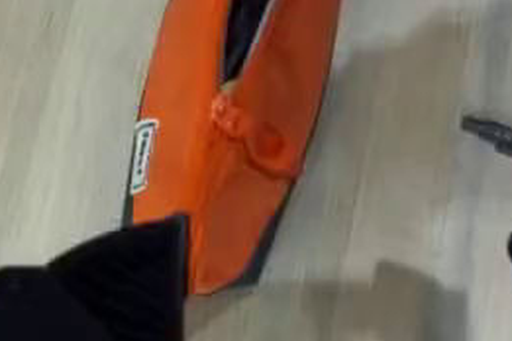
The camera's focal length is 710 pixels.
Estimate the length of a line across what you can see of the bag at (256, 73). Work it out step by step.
Real span ≈ 8.6 cm
Edges: (153, 48), (323, 90)
Apparent span = √((323 − 153)² + (90 − 48)²) = 175 px
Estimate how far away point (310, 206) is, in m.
0.395
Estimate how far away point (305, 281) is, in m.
0.387
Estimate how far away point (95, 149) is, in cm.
40.7
